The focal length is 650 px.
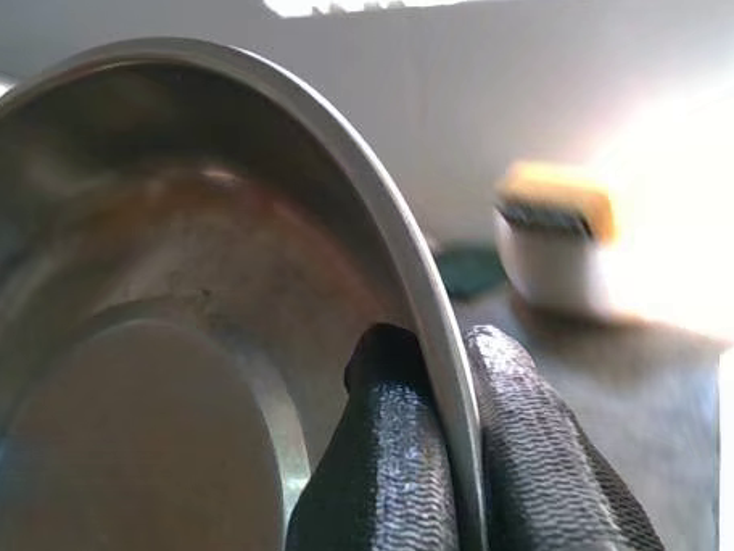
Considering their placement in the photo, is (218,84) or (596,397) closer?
(218,84)

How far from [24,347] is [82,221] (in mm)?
39

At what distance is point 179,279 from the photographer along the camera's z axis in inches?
6.16

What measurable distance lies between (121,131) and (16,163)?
0.032m

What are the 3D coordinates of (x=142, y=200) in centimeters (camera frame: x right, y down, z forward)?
(-5.4, -1.8, 15.9)

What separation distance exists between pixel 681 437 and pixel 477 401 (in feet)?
0.819

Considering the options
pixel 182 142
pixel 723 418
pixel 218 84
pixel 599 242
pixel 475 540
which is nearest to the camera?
pixel 475 540

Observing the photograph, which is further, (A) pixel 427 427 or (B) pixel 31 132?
(B) pixel 31 132

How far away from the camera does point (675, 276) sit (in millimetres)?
366

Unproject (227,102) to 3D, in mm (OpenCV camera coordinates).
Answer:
(-25, -32, 121)

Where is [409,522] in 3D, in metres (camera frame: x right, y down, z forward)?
(0.004, 0.022, 0.058)

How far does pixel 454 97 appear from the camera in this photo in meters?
0.505

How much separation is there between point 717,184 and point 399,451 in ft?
1.437

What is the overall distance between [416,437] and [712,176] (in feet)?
1.425

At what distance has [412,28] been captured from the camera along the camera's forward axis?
507 millimetres

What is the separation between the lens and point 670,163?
0.440m

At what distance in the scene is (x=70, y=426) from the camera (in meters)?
0.162

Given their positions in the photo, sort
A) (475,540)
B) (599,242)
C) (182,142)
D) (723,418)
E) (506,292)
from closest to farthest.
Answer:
1. (475,540)
2. (182,142)
3. (723,418)
4. (599,242)
5. (506,292)

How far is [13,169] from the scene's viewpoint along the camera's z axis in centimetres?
15.8

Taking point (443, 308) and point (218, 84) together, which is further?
point (218, 84)

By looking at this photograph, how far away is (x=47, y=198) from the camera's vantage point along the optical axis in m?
0.164

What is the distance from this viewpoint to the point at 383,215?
0.279 feet

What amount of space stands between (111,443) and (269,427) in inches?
1.82
